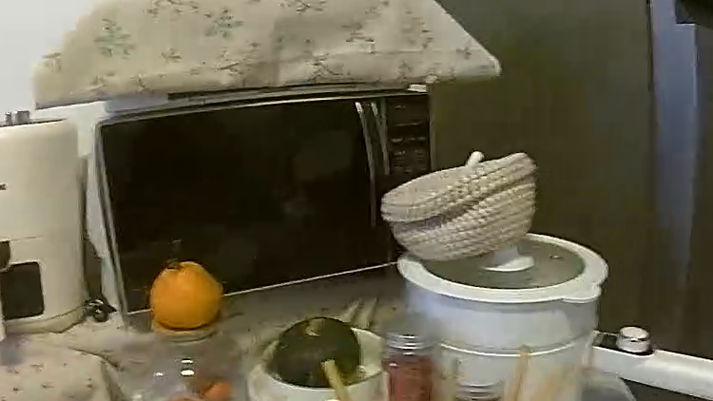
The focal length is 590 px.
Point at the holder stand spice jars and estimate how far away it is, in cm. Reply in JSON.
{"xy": [407, 393], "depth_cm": 58.3}
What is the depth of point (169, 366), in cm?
67.2
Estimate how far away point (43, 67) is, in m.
0.548
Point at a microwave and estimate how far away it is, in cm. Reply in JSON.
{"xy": [262, 199], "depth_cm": 74.0}
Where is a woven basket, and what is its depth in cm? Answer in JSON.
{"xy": [461, 208], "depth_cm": 58.4}
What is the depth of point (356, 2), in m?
0.692
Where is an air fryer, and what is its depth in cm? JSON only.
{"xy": [1, 237], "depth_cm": 67.9}
